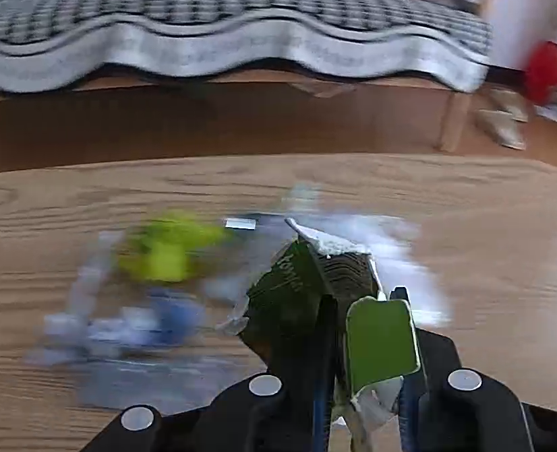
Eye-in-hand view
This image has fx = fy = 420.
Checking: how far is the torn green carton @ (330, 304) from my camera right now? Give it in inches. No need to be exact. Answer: approx. 4 inches
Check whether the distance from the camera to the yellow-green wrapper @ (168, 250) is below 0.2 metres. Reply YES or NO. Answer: NO
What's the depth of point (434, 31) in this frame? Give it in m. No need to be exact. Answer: approx. 1.00 metres
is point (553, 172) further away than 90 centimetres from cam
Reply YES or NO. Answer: NO
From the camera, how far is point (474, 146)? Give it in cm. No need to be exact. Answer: approx. 143 centimetres
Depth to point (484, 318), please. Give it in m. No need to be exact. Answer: approx. 0.31 metres
